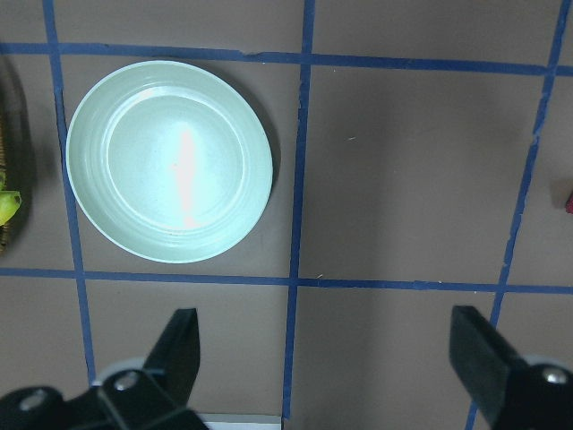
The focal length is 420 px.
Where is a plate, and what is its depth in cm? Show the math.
Location: (170, 161)
Opposite edges: (93, 87), (243, 237)
Apparent size = sqrt((243 - 93)^2 + (237 - 87)^2) = 212 px
Actual size: about 19.8 cm
Distance = focal length * actual size / apparent size = 420 * 19.8 / 212 = 39.2 cm
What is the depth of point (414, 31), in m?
0.395
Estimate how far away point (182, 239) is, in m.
0.445
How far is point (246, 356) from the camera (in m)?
0.507
